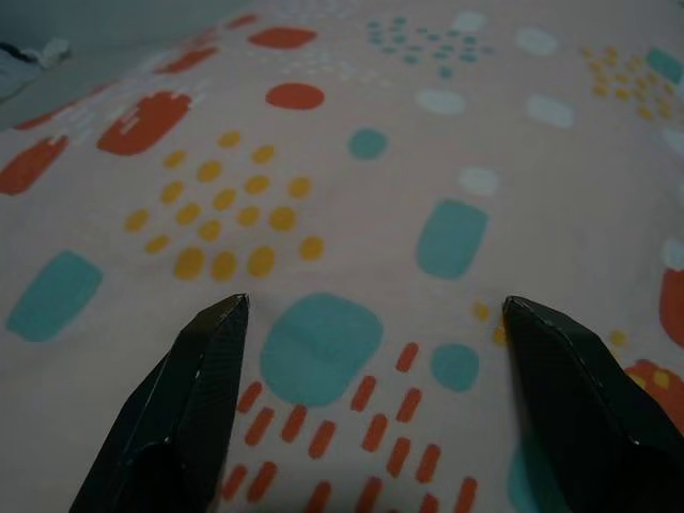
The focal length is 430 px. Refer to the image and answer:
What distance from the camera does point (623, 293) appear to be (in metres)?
0.117

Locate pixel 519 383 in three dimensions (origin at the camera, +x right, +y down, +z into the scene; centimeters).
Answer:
(4.1, 3.1, 10.2)

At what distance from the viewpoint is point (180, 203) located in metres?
0.123

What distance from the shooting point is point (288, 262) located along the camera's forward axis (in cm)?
11.3

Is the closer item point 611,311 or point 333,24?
point 611,311

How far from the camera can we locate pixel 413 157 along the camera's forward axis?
13.6cm

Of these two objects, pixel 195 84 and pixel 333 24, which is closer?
pixel 195 84

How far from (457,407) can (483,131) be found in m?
0.093

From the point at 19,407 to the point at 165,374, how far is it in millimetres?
46

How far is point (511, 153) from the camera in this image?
0.141m

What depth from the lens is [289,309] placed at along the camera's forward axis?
10.7cm

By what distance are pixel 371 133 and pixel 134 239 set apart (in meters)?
0.079

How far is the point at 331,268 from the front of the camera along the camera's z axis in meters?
0.112

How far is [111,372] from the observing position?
0.097 meters

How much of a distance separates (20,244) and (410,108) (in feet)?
0.420

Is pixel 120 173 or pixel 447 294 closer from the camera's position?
pixel 447 294

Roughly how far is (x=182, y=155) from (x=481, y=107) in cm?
10.6

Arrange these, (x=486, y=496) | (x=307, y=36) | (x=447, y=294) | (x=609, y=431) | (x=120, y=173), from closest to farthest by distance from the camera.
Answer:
1. (x=609, y=431)
2. (x=486, y=496)
3. (x=447, y=294)
4. (x=120, y=173)
5. (x=307, y=36)

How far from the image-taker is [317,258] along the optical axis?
0.114 m

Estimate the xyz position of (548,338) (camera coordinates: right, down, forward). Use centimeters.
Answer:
(4.1, 1.7, 8.7)

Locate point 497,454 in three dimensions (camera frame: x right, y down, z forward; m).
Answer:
(0.033, 0.043, 0.092)

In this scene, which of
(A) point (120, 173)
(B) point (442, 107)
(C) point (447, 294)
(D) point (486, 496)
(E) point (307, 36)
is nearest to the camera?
(D) point (486, 496)

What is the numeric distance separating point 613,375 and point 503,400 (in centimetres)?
3.0
